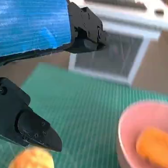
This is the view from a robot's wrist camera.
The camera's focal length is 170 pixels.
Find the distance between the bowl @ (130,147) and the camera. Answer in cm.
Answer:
33.7 cm
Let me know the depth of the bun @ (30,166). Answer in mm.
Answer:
261 mm
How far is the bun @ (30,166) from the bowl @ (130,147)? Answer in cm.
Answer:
18.3 cm
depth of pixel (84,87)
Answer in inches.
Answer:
20.1 in
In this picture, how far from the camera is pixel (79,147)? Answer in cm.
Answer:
35.4 cm
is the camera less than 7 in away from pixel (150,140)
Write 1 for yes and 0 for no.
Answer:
0
